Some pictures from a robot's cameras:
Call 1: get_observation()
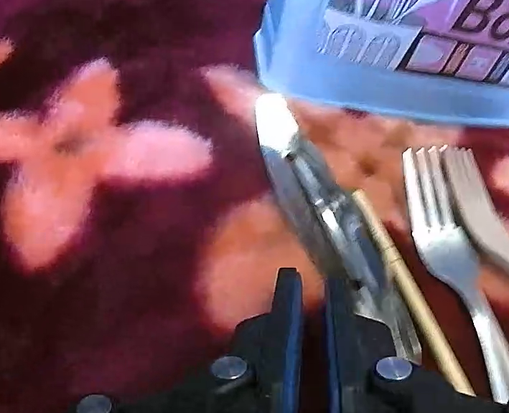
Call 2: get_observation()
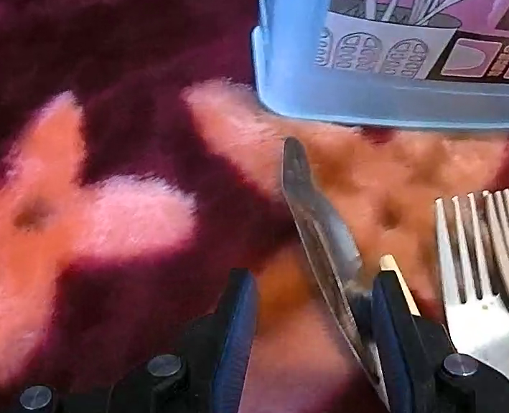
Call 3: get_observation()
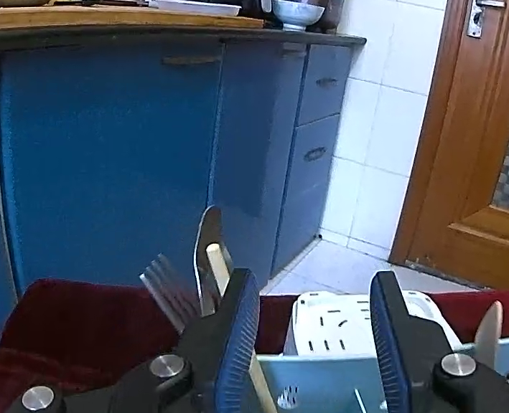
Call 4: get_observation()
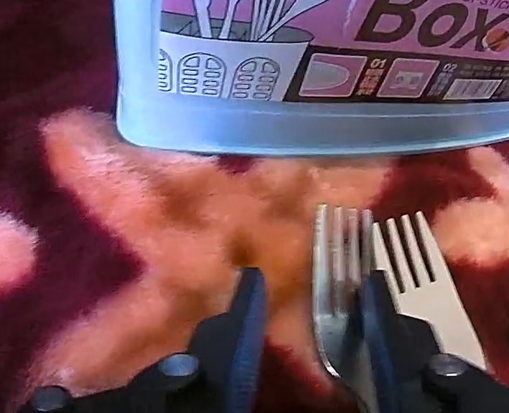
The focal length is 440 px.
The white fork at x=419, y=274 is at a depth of thirteen centimetres.
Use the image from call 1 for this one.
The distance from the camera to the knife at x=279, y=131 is eighteen centimetres.
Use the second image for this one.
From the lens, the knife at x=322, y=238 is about thirteen centimetres away.
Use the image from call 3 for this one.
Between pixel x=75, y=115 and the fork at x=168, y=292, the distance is forty-nine centimetres.
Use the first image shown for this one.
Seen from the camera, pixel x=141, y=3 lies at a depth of twenty-three centimetres.
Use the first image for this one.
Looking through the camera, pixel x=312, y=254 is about fifteen centimetres away.
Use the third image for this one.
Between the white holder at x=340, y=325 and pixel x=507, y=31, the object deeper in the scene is pixel x=507, y=31.
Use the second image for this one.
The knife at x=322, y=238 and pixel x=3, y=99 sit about fourteen centimetres from each other.
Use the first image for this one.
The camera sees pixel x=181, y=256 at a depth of fourteen centimetres.
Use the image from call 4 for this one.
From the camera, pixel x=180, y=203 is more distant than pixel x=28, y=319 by three centimetres.
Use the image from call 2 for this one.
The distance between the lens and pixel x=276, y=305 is thirteen centimetres.
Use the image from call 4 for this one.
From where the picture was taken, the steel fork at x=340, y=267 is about thirteen centimetres away.
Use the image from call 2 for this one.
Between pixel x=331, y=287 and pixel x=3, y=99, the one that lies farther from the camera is pixel x=3, y=99.
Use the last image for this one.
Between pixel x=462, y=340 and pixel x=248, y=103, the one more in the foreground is pixel x=462, y=340.
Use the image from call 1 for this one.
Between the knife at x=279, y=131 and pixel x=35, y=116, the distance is ten centimetres.
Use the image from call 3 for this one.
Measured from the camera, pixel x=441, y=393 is seven centimetres away.
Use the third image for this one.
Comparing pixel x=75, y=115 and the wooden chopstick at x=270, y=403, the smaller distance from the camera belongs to the wooden chopstick at x=270, y=403.
